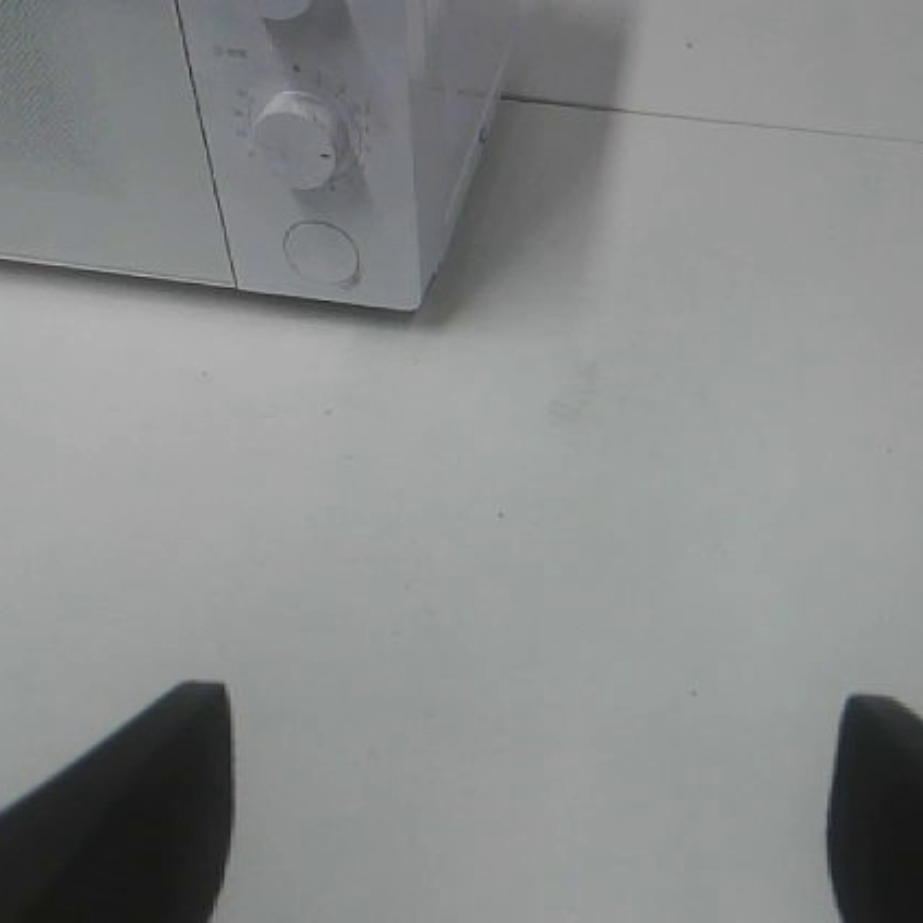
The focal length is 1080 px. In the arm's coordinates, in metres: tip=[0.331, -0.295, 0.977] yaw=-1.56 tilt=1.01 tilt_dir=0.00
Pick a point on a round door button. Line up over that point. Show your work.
Round door button: pixel (318, 249)
Going straight down, the gripper lands: below the image
Error right in the image ≈ -0.093 m
Error up in the image ≈ 0.349 m
Image right, in the arm's axes = (cos(yaw), sin(yaw)) = (cos(-1.56), sin(-1.56)) = (0.011, -1.000)
Image up, in the arm's axes = (-sin(yaw), cos(yaw)) = (1.000, 0.011)
Move = error right × image right + error up × image up = -0.093 × (0.011, -1.000) + 0.349 × (1.000, 0.011) = (0.348, 0.097) m
Target = tip + move = (0.331, -0.295) + (0.348, 0.097) = (0.679, -0.198) m
Distance to move = √(0.348² + 0.097²) = 0.361 m
Already lined up (within 0.02 m)? 0.361 ≥ 0.02, so no
